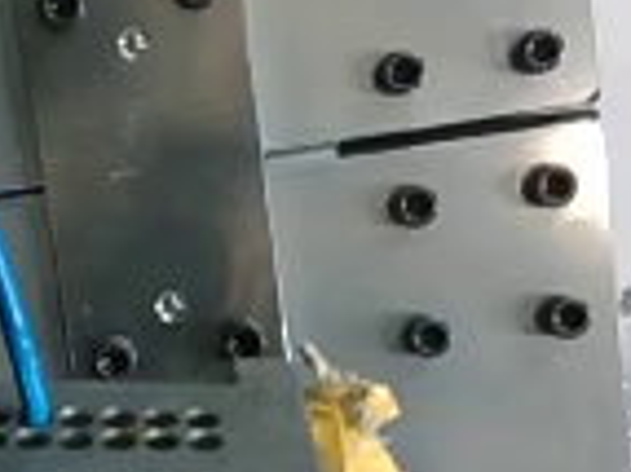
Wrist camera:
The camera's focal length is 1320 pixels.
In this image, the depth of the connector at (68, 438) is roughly 4.7 inches.
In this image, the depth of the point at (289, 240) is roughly 12.2 inches.
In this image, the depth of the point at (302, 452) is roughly 4.8 inches.
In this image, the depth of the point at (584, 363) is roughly 12.6 inches.
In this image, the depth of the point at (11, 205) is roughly 12.0 inches.
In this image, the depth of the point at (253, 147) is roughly 12.0 inches.
